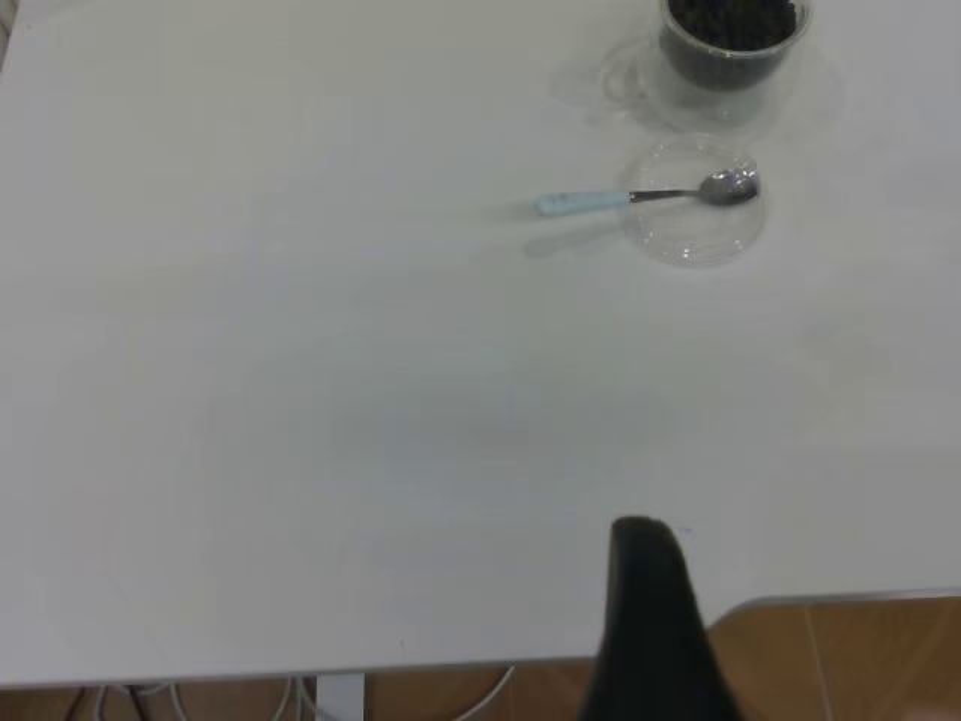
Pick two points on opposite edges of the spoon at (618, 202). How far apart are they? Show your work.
Real size ≈ 13.2 cm
Endpoints: (540, 214), (759, 183)
Apparent size = sqrt((759 - 540)^2 + (214 - 183)^2) = 221 px
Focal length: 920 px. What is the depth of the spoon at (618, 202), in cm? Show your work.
Depth = focal length * real size / apparent size = 920 * 13.2 / 221 = 55.0 cm
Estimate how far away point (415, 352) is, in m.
0.512
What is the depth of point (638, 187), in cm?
55.8
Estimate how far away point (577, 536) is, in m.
0.466
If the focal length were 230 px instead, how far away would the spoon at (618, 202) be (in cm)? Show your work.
Depth = focal length * real size / apparent size = 230 * 13.2 / 221 = 13.7 cm
